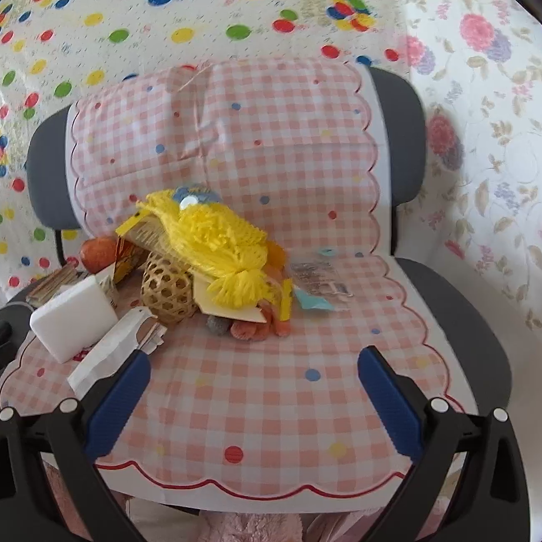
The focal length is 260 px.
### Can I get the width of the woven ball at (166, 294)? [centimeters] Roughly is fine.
~8 cm.

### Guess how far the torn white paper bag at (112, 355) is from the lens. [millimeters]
~231 mm.

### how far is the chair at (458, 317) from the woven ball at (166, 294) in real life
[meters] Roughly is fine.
~0.37 m.

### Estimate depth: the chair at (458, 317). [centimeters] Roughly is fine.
~26 cm.

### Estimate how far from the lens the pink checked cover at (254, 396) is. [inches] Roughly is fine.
~8 in.

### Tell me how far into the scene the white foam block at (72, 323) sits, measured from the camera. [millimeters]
~238 mm.

